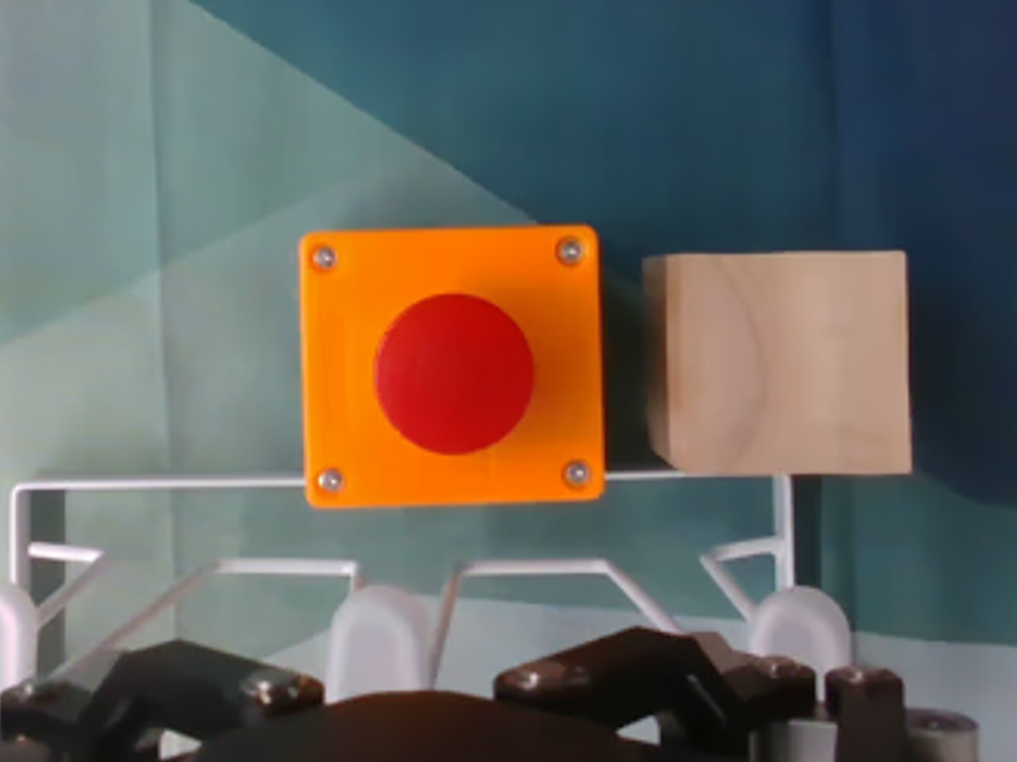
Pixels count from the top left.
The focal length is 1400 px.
the orange box near (x=448, y=314) width (real) (cm)	8
grip width for the wooden block near (x=779, y=326) (cm)	7
